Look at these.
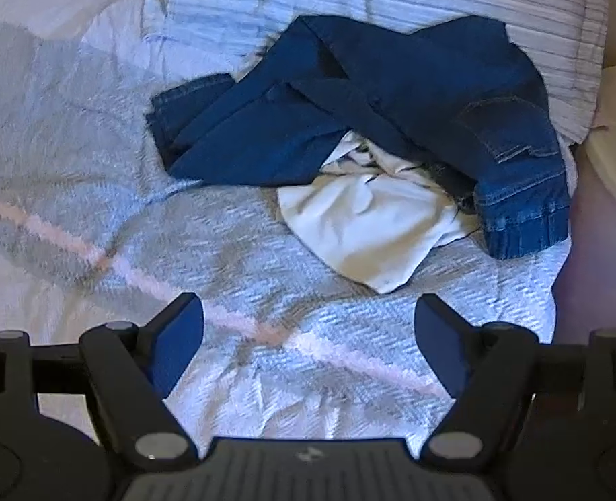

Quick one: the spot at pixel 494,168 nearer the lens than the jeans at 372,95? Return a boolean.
true
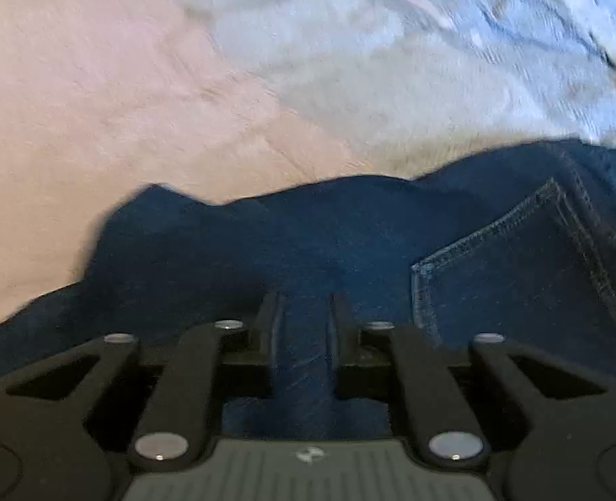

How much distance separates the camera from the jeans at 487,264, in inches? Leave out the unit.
9.3
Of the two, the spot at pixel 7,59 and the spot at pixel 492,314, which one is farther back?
spot at pixel 7,59
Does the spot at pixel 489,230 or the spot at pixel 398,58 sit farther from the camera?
spot at pixel 398,58
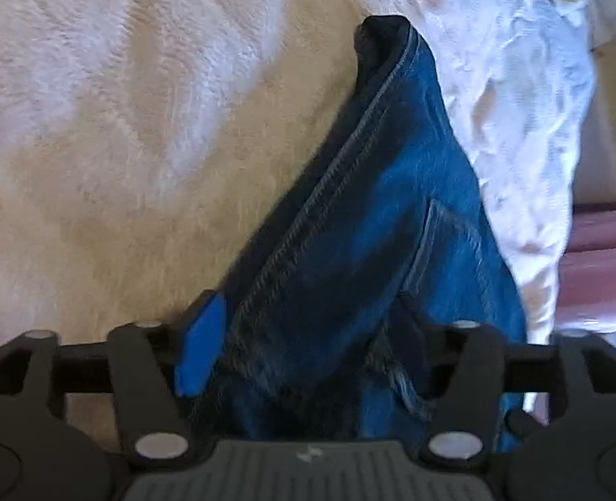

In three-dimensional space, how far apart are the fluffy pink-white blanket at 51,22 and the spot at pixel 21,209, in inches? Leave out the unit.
3.0
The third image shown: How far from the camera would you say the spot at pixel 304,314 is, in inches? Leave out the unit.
7.3
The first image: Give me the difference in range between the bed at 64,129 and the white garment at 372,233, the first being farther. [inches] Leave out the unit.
4.4
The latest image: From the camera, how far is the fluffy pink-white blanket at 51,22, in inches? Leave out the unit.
6.4
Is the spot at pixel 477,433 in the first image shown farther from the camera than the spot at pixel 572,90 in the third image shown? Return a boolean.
false
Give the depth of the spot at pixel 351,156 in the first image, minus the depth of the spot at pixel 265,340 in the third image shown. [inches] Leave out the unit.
18.7
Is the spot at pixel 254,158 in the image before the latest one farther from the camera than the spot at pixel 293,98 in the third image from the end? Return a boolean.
false
